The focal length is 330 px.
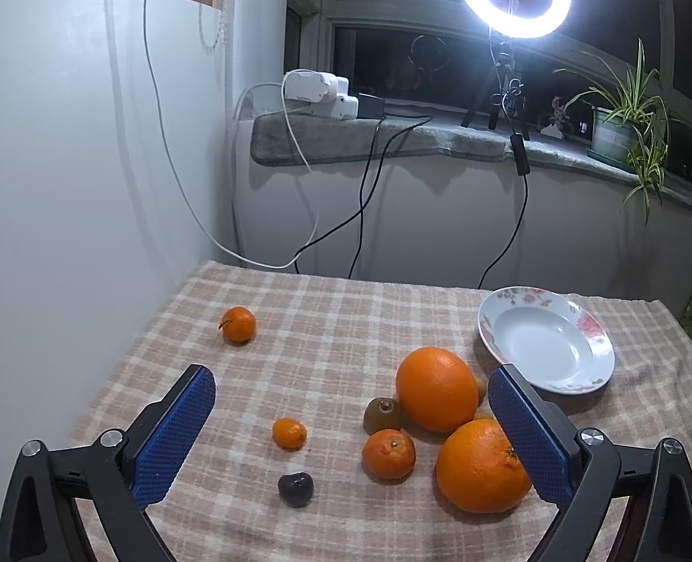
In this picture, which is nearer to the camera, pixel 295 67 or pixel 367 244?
pixel 367 244

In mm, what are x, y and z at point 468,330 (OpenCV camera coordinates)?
(145, 60, 372)

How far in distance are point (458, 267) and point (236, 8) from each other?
61.9 centimetres

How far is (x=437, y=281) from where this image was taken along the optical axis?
624 millimetres

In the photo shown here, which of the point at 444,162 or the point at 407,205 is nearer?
the point at 444,162

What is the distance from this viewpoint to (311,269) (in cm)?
64.2

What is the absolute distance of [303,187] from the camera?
1.816 ft

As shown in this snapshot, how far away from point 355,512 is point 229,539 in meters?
0.092

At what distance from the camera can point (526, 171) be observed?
17.79 inches

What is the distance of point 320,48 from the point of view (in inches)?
39.31

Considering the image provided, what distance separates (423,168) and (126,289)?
46.3 centimetres

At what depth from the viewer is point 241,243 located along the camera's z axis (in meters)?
0.626

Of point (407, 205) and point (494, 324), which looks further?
point (407, 205)

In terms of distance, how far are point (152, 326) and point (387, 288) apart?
30.3 cm

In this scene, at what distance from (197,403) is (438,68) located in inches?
52.90

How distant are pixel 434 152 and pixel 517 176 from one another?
6.27 inches

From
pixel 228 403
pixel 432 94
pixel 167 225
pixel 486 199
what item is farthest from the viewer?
pixel 432 94

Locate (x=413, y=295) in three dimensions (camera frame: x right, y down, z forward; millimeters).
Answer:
(88, 20, 429)

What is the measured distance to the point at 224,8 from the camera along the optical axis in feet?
1.228

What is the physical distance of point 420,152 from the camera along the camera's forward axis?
0.485 meters

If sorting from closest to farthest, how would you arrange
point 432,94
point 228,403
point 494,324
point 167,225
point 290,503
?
point 290,503
point 228,403
point 494,324
point 167,225
point 432,94

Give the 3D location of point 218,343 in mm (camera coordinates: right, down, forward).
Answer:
(-138, 69, 338)

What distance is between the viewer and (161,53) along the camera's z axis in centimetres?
28.1
